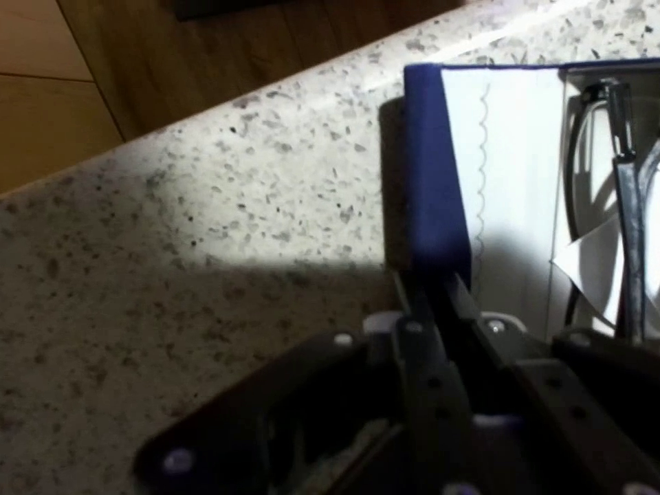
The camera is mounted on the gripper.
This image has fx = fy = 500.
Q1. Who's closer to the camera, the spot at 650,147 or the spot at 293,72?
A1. spot at 650,147

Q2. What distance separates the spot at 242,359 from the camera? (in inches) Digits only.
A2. 8.5

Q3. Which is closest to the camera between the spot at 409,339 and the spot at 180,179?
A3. spot at 409,339

